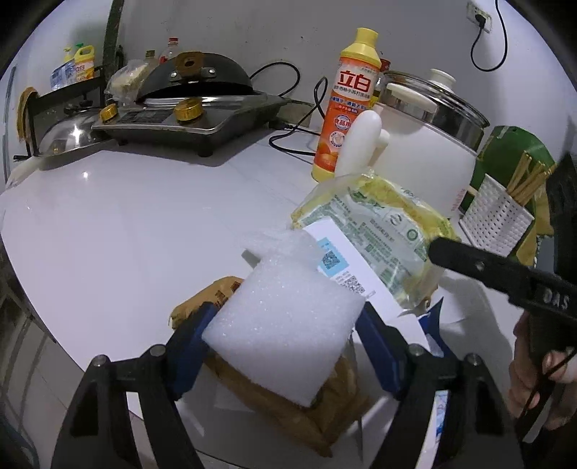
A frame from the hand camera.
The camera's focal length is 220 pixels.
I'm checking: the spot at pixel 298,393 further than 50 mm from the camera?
Yep
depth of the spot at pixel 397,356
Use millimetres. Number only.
68
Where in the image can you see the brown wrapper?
289,408
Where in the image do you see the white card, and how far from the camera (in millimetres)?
346,267, 168 mm
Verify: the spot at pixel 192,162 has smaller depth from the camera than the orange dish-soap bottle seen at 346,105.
Nope
